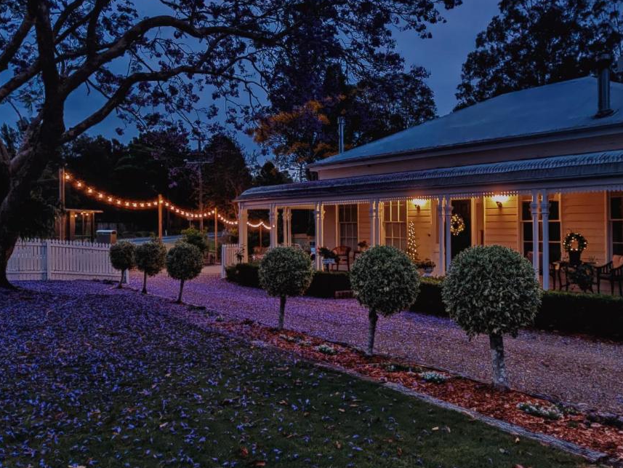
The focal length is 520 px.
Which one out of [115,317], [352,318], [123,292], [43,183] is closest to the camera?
[115,317]

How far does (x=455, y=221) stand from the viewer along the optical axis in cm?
1667

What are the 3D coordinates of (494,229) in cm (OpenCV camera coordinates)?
(547, -13, 1555)

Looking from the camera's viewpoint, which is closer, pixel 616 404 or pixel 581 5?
pixel 616 404

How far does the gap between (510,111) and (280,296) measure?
1161 centimetres

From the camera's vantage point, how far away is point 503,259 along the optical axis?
19.9 feet

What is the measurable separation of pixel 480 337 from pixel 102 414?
22.3 feet

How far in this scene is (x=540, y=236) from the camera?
14.7m

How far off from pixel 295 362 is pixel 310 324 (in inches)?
153

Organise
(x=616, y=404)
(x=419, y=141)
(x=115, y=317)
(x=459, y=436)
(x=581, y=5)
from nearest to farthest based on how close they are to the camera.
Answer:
(x=459, y=436)
(x=616, y=404)
(x=115, y=317)
(x=419, y=141)
(x=581, y=5)

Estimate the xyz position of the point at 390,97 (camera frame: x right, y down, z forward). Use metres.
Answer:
(1.59, -2.75, 10.53)

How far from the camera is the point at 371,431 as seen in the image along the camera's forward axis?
453cm

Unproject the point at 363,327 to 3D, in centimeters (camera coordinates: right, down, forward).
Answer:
(105, 187, 1057)

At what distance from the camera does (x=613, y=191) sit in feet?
37.8

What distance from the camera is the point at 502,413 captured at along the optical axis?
17.0 ft

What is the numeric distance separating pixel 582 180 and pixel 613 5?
32260 mm

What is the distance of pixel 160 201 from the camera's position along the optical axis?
27515 mm

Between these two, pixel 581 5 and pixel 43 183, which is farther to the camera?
pixel 43 183

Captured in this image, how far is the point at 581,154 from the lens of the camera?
12.7 meters

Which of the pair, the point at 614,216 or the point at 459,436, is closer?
the point at 459,436

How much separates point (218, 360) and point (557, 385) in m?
4.34

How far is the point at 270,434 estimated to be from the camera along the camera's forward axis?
4.41m

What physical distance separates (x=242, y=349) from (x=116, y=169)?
47.2 meters
